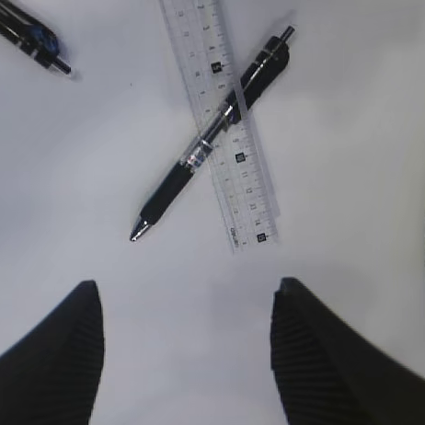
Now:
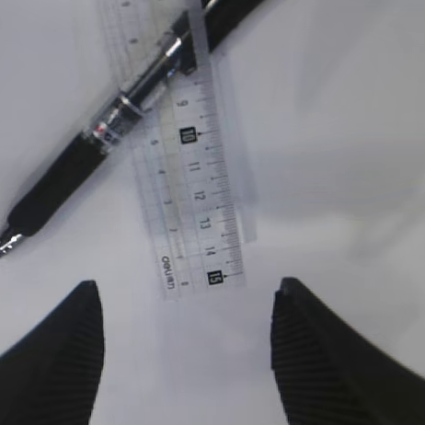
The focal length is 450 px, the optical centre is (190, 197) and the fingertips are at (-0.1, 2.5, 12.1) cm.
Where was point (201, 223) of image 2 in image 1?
[251, 206]
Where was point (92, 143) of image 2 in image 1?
[187, 167]
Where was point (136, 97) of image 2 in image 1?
[209, 139]
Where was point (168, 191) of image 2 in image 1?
[231, 190]
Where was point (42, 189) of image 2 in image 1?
[160, 195]
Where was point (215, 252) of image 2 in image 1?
[260, 222]
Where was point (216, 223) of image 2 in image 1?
[259, 206]
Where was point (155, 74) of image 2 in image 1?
[219, 126]
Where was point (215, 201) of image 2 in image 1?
[258, 193]
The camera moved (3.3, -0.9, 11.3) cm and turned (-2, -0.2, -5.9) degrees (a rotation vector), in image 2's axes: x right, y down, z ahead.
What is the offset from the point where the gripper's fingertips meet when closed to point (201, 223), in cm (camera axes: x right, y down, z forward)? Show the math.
In image 1: (251, 206)
Lens distortion: small
Without the rotation = (251, 206) rotated by (2, 0.2, 5.9) degrees = (252, 197)
Parallax in x = 252 - 201 = 51 px
Pixels from centre = 252 - 190 = 62 px
Depth = (focal length * move right - pixels from centre * move ahead) / parallax = (450 * 3.3 - 62 * 11.3) / 51 = (1485 - 700.6) / 51 = 784.4 / 51 = 15.4 cm
Right of the camera = (x - centre x) * depth / focal length = (201 - 190) * 15.4 / 450 = 0.4 cm
Down from the camera = (y - centre y) * depth / focal length = (223 - 197) * 15.4 / 450 = 0.9 cm
Offset = (right, down, depth) - fingertips = (0.4, 0.9, 15.4) - (-0.1, 2.5, 12.1) = (0.5, -1.6, 3.3) cm
Between the fingers? no
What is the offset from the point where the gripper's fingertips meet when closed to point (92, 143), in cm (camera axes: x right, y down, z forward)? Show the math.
In image 1: (187, 167)
Lens distortion: small
Without the rotation = (187, 167) rotated by (2, 0.2, 5.9) degrees = (192, 151)
Parallax in x = 192 - 92 = 100 px
Pixels from centre = 192 - 190 = 2 px
Depth = (focal length * move right - pixels from centre * move ahead) / parallax = (450 * 3.3 - 2 * 11.3) / 100 = (1485 - 22.6) / 100 = 1462.4 / 100 = 14.6 cm
Right of the camera = (x - centre x) * depth / focal length = (92 - 190) * 14.6 / 450 = -3.2 cm
Down from the camera = (y - centre y) * depth / focal length = (143 - 197) * 14.6 / 450 = -1.8 cm
Offset = (right, down, depth) - fingertips = (-3.2, -1.8, 14.6) - (-0.1, 2.5, 12.1) = (-3.1, -4.3, 2.5) cm
Between the fingers? no
